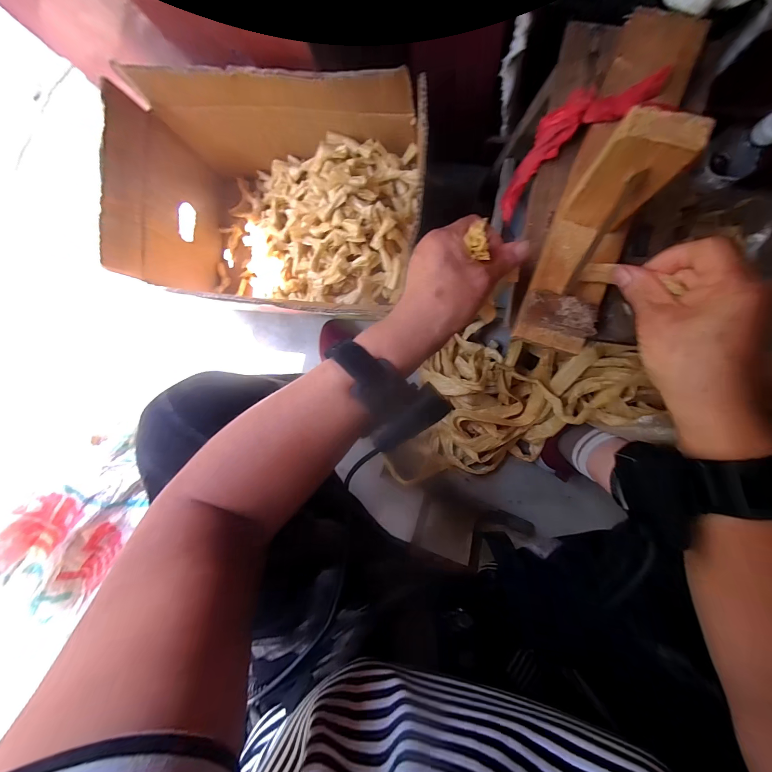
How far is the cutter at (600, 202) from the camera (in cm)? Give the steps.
Opposite edges: (646, 8), (576, 352)
Physical size across the line of sight ~ 26.2 cm
Size in the image = sqrt((646 - 576)**2 + (352 - 8)**2) = 351 px
Focal length ~ 320 px
Distance from the camera = focal length * physical size / size in the image = 320 * 26.2 / 351 = 23.9 cm
